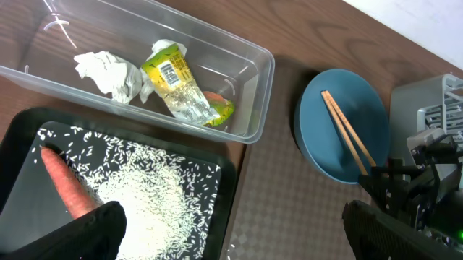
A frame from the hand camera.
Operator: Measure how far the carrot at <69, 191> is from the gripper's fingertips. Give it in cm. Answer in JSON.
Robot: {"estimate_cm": 27.4}
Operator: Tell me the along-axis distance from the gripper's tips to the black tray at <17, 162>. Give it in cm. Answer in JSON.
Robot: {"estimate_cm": 16.5}
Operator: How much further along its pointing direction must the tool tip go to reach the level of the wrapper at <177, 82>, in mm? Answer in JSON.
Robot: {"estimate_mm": 241}
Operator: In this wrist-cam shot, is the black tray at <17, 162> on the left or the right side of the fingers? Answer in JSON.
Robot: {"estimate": "left"}
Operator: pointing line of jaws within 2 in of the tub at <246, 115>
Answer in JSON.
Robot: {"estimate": false}
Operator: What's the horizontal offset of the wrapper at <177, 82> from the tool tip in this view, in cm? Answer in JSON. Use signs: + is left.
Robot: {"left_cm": 7.5}
